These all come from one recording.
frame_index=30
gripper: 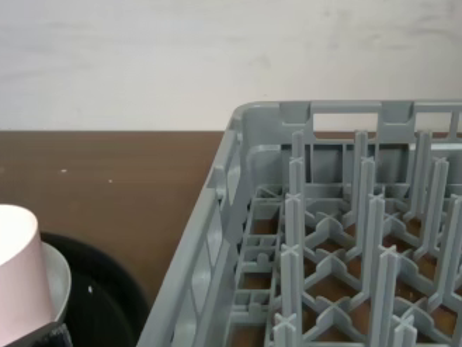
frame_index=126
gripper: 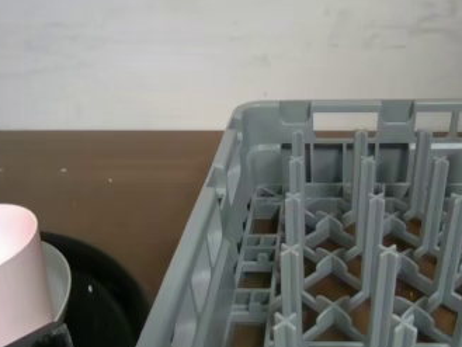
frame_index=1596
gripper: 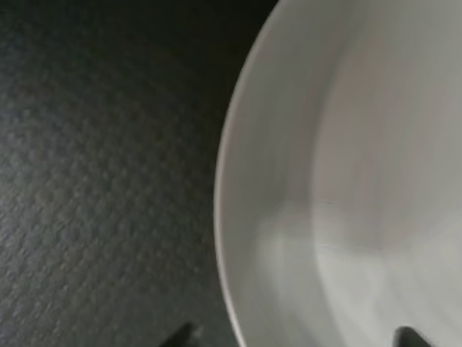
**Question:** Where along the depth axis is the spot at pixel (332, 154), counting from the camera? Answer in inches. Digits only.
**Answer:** 5

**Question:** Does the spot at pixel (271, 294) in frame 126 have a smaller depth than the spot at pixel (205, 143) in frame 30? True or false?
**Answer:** True

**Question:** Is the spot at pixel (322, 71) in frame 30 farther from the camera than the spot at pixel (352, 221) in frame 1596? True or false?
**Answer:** True

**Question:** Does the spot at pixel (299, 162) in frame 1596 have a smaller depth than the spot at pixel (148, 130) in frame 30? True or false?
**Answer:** True

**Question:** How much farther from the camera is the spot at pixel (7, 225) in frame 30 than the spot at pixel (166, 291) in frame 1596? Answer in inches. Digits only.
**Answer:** 7

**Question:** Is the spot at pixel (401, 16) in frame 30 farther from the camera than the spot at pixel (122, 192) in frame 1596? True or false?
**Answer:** True

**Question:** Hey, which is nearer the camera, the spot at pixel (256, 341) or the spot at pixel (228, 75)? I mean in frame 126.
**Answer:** spot at pixel (256, 341)

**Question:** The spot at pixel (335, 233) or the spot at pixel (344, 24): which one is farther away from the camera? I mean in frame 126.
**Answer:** spot at pixel (344, 24)

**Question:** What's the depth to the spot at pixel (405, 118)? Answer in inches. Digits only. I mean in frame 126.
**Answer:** 16

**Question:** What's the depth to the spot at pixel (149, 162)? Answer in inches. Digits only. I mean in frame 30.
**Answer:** 23

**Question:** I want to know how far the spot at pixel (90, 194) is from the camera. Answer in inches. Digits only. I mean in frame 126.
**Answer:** 20

